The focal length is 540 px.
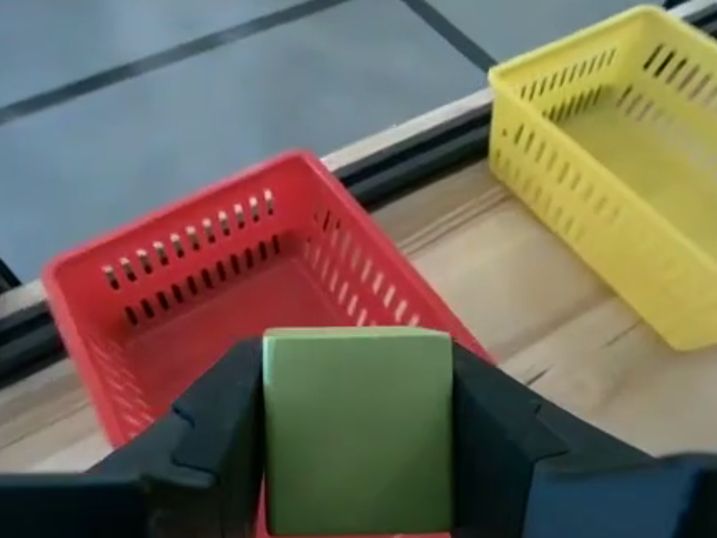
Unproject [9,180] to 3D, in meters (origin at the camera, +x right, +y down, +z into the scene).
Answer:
(-0.923, -0.234, 1.318)

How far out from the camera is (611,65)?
30.3 cm

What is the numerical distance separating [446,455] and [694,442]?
0.190m

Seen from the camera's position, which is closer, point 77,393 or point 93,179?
point 77,393

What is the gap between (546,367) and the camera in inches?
9.44

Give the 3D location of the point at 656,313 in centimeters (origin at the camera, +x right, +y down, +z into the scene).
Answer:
(12.7, 1.9, 24.7)

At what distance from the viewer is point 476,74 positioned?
5.477ft

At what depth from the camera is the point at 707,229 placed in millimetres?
285

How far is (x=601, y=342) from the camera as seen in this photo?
0.816 ft

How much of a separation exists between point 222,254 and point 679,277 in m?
0.181

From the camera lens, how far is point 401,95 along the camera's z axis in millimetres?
1586

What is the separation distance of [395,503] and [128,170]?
4.773 ft

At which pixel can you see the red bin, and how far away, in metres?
(225, 275), 0.235 metres

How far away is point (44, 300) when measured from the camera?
0.692ft

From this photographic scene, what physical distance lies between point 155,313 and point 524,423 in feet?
0.606

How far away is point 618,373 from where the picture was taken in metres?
0.241

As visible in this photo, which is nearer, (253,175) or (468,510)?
(468,510)

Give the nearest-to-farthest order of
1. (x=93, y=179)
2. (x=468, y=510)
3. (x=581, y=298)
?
(x=468, y=510) → (x=581, y=298) → (x=93, y=179)

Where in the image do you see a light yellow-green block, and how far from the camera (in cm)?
(356, 433), 8.4 cm
